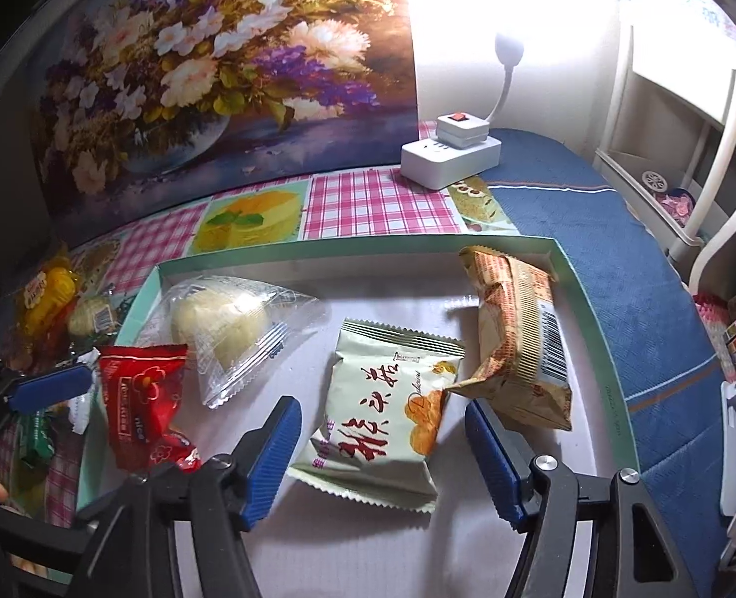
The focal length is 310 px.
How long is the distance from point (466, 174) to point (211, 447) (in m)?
0.314

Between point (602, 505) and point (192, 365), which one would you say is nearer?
point (602, 505)

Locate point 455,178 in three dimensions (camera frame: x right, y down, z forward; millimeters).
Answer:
(84, -119, 274)

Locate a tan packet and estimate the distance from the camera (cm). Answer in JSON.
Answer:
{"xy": [519, 337], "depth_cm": 12.1}

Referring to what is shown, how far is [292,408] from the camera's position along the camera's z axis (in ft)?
0.354

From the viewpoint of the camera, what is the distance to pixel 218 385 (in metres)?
0.130

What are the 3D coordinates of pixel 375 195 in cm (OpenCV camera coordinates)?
(0.7, -9.7, 27.4)

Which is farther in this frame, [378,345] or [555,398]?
[378,345]

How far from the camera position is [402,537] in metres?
0.107

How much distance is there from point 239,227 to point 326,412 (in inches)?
8.18

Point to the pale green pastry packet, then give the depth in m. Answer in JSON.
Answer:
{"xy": [385, 417], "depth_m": 0.126}

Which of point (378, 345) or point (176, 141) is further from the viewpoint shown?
point (176, 141)

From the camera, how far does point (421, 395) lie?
132 millimetres

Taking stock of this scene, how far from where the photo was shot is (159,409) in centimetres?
10.8

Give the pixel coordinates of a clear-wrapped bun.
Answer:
[224,322]

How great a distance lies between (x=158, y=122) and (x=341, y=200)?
25.7cm

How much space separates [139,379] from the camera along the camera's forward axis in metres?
0.111

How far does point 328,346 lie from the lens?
0.574ft

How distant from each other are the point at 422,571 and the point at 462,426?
0.076 metres

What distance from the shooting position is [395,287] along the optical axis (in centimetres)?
19.8
